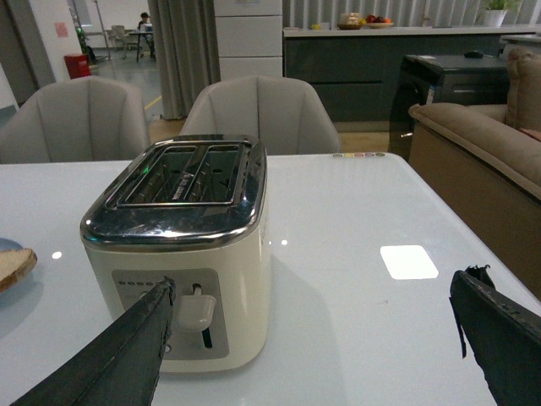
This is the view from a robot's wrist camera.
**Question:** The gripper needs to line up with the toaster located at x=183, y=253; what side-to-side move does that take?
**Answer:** About 0.074 metres to the left.

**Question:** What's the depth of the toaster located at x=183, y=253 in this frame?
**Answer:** It's roughly 0.249 metres from the lens.

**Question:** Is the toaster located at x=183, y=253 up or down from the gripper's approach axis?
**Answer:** It's down in the gripper's frame.

